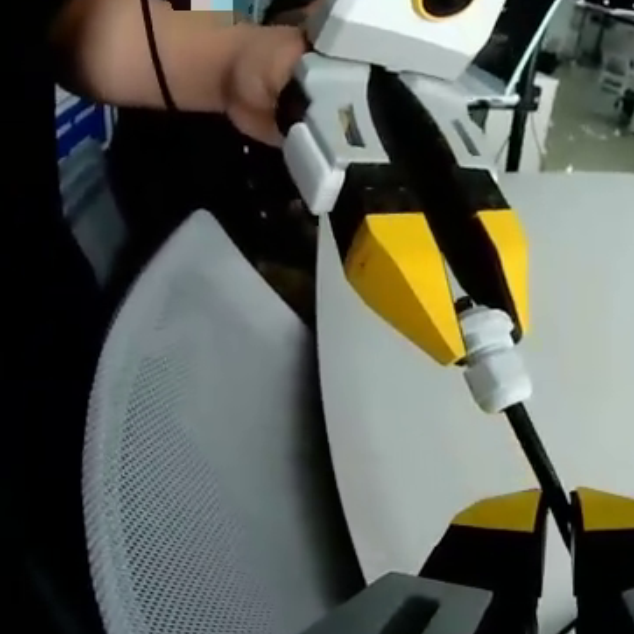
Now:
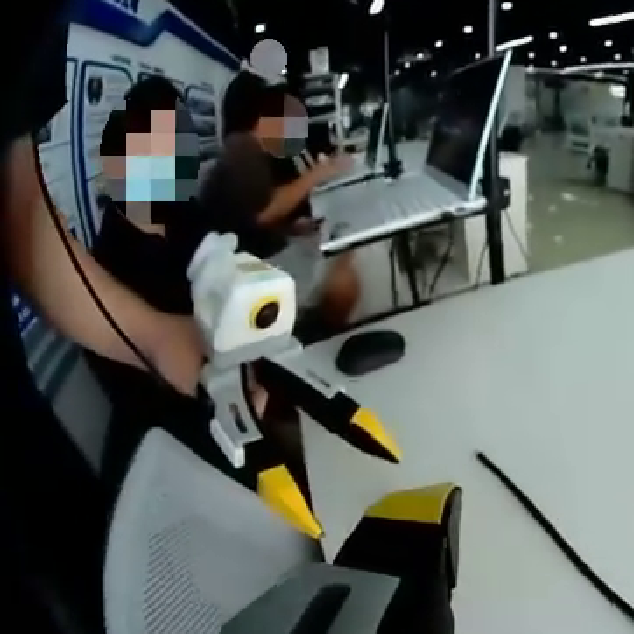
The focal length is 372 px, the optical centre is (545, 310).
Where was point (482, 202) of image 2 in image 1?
[516, 98]
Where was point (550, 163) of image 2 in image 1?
[579, 94]
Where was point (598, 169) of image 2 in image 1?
[624, 110]
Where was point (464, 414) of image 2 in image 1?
hidden
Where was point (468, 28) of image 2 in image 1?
out of view
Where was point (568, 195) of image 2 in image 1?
[589, 129]
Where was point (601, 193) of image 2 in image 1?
[622, 134]
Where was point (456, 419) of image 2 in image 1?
hidden
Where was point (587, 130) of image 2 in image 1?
[623, 71]
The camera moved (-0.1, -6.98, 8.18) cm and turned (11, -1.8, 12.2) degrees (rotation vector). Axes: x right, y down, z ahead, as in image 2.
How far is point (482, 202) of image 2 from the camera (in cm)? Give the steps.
Match in image 1: (516, 98)
Lens distortion: too large to triangulate
Depth by eye ~ 56.8 cm
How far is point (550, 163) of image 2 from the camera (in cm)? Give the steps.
Match in image 1: (579, 94)
Lens distortion: too large to triangulate
Depth by eye ~ 457.7 cm
